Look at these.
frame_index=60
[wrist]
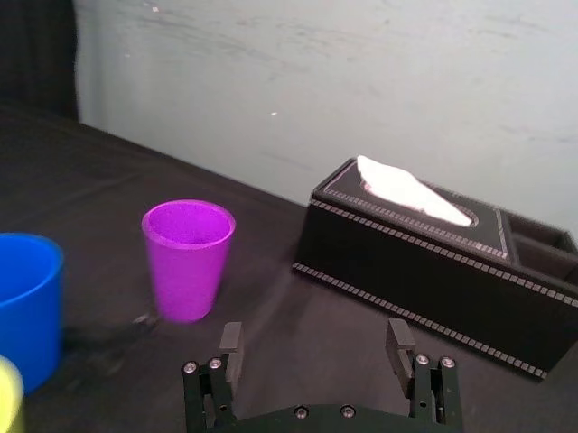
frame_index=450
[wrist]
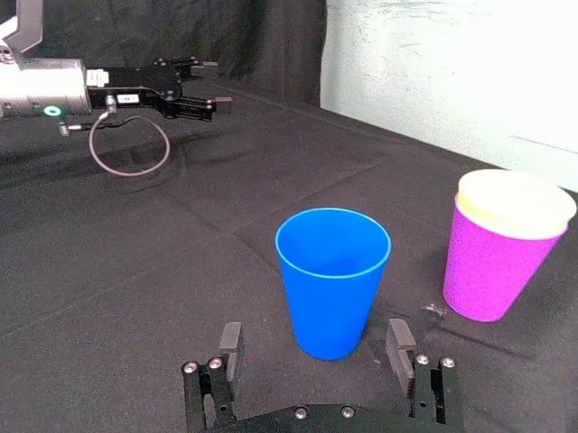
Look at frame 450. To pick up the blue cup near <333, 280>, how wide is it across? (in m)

0.056 m

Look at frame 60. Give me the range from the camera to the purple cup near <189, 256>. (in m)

0.238 m

